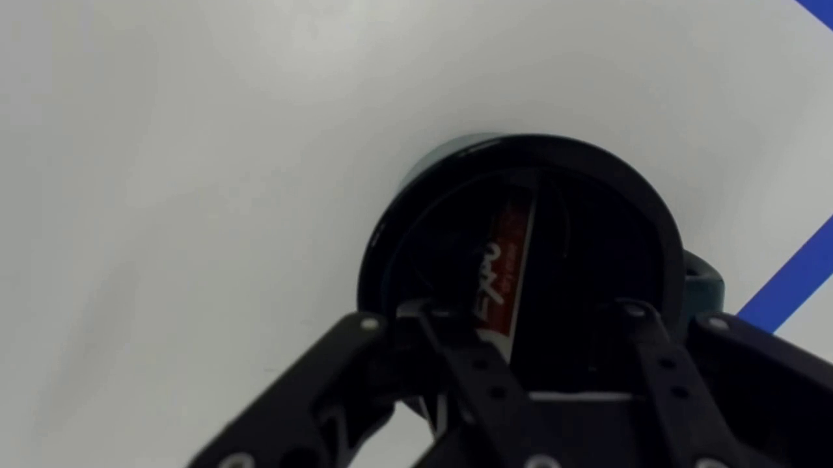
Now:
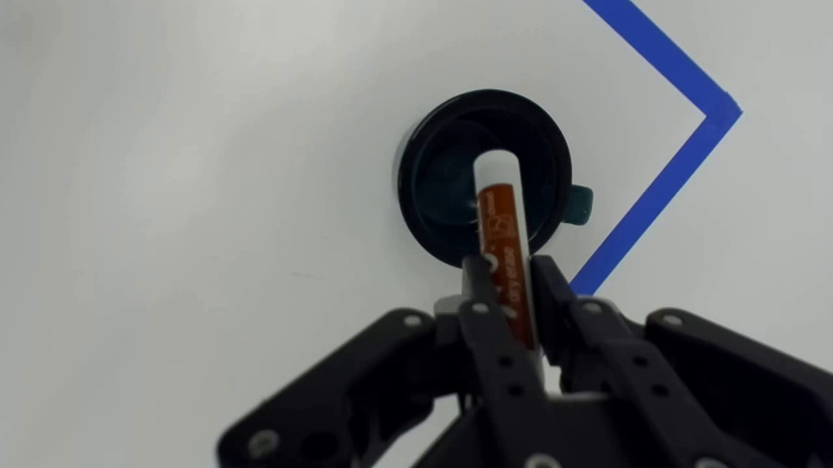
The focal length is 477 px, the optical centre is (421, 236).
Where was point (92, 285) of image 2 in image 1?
[18, 388]
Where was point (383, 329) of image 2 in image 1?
on the gripper
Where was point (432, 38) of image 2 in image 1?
[454, 19]
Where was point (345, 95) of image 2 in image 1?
[324, 120]
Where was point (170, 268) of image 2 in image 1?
[111, 365]
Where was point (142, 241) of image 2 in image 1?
[71, 333]
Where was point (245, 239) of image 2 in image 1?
[203, 327]
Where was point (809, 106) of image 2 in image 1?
out of view
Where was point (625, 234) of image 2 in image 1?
[773, 304]
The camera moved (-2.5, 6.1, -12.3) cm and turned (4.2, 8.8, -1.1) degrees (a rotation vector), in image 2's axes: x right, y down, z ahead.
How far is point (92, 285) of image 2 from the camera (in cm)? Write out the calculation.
Same point in image 1: (18, 388)
Lens distortion: small
With the camera's turn undone = (18, 388) rotated by (-4.2, -8.8, 1.1) degrees = (-147, 447)
Shift in x = -147 - 92 = -239 px
Pixels from centre = -147 - 421 = -568 px
Depth = (focal length · move right - pixels from centre · move ahead) / shift = (477 · (-2.5) - (-568) · (-12.3)) / (-239) = (-1192.5 - 6986.4) / (-239) = -8178.9 / (-239) = 34.2 cm
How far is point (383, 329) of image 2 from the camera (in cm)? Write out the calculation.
Same point in image 1: it moves with the camera, so can't triangulate
Depth by eye ≈ 11.6 cm
